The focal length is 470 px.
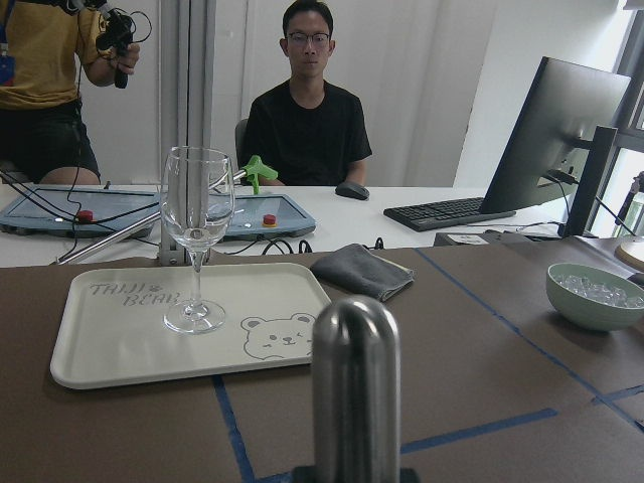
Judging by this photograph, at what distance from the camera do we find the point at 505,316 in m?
0.654

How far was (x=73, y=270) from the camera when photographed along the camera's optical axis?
0.619 metres

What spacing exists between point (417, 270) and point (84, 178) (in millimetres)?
983

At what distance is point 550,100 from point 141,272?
2.668 feet

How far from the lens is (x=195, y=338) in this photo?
514 mm

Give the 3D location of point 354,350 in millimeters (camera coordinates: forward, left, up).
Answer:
(105, -7, -24)

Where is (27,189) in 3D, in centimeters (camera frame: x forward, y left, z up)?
(110.0, 69.5, 12.9)

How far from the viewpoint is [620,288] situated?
0.684 m

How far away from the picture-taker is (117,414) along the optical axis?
1.321ft

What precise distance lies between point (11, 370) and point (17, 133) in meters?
1.233

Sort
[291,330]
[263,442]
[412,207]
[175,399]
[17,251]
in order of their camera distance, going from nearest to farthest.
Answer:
[263,442] → [175,399] → [291,330] → [17,251] → [412,207]

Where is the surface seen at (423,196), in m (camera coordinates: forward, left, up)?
(1.563, -0.335, 0.159)

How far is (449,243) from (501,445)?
61.7 cm

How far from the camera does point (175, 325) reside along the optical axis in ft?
1.727

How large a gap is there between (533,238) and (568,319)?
1.822 feet

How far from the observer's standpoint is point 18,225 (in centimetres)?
92.6

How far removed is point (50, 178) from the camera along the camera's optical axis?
4.126 ft

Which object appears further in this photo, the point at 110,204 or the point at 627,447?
the point at 110,204

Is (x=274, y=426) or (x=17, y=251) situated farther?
(x=17, y=251)

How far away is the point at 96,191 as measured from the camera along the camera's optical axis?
3.739 ft

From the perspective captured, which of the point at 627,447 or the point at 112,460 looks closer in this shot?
the point at 112,460

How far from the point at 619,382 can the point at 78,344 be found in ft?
1.971

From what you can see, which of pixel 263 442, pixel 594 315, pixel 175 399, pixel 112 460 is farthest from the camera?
pixel 594 315
